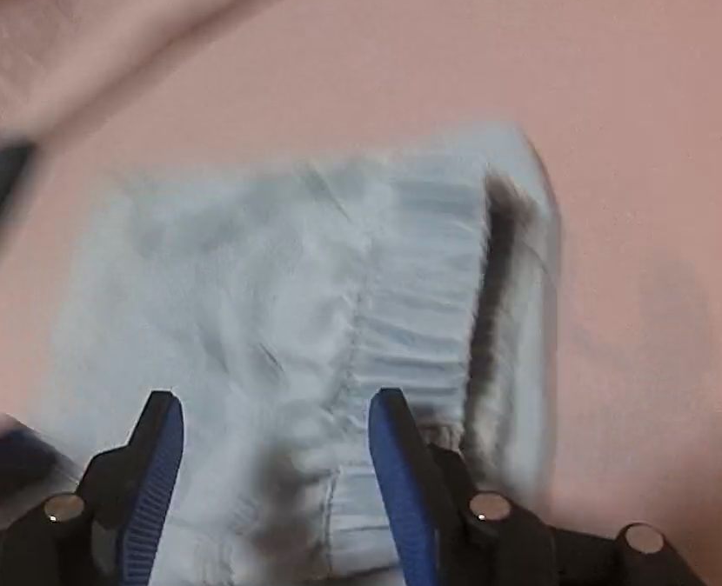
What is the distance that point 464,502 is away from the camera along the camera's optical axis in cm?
8.6

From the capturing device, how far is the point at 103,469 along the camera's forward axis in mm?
86

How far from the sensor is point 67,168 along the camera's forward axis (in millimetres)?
482

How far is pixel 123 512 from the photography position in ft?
0.250

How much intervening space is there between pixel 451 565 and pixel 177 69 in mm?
504

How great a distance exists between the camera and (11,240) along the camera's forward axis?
46.7 centimetres

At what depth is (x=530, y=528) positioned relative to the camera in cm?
7.7

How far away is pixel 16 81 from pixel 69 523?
1.085 metres

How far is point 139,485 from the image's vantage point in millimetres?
84

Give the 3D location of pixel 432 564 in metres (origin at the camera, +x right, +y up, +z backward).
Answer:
(0.012, -0.042, -0.075)

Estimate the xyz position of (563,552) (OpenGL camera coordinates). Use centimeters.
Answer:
(3.5, -4.2, -7.6)

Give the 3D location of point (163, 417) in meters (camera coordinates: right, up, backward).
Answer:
(-0.042, -0.027, -0.107)

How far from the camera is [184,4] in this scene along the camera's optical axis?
48.2 cm

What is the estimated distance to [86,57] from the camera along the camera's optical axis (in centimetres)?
53.6
